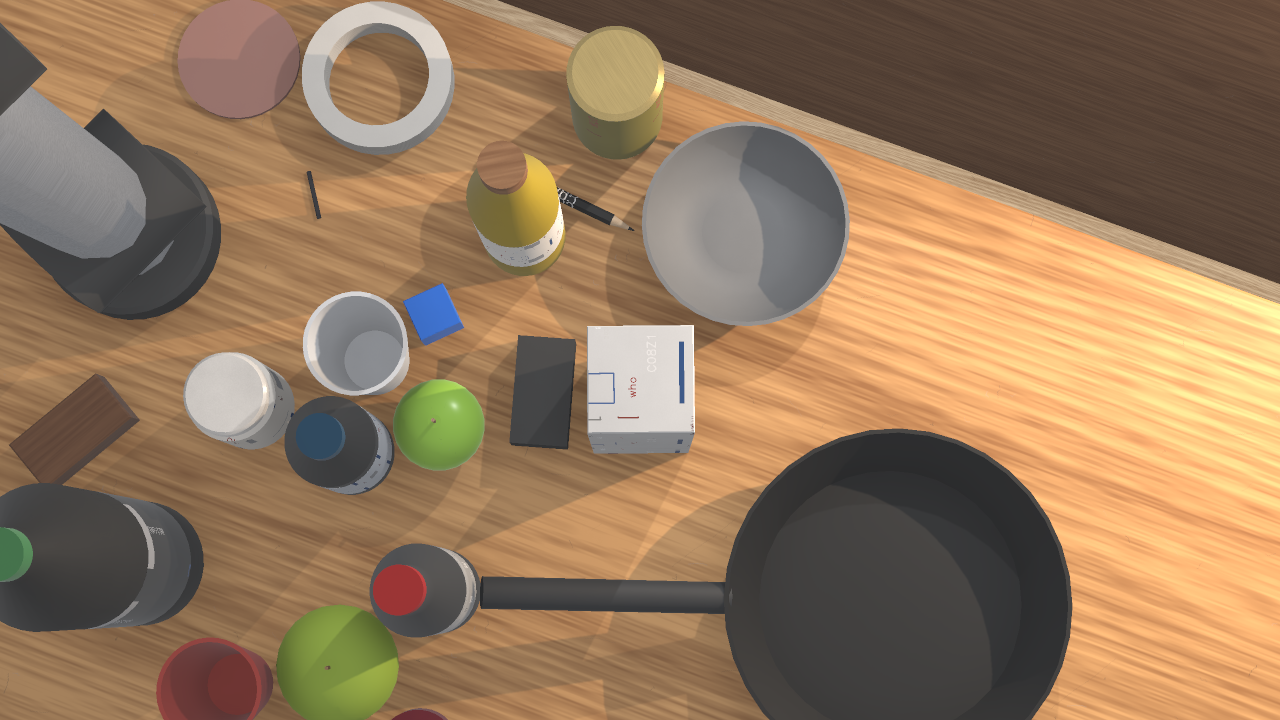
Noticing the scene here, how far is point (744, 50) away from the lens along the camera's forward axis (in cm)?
217.4

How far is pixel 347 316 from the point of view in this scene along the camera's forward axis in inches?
52.41

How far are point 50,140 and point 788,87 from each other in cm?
136.7

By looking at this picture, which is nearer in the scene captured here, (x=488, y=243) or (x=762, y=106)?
(x=488, y=243)

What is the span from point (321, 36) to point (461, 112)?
0.114m

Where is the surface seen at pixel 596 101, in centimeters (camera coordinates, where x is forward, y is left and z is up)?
(128.1, 2.9, 17.3)

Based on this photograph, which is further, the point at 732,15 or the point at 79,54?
the point at 732,15

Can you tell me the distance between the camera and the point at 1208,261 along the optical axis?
230.5cm

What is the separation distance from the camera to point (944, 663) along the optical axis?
135.3 centimetres

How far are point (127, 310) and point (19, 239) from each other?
0.118 m

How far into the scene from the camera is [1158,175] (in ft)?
6.777

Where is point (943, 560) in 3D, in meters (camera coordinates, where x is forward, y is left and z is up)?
(1.362, -0.216, -0.143)

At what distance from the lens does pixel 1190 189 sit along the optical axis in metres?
2.072

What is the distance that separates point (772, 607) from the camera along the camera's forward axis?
4.454 ft

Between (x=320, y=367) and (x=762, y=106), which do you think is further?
(x=762, y=106)

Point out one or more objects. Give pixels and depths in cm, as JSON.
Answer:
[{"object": "bottle", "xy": [339, 446], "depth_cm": 123.2}, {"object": "cube", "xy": [433, 314], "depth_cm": 135.6}]

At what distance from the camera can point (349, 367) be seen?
1378 millimetres

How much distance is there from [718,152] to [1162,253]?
42.84 inches
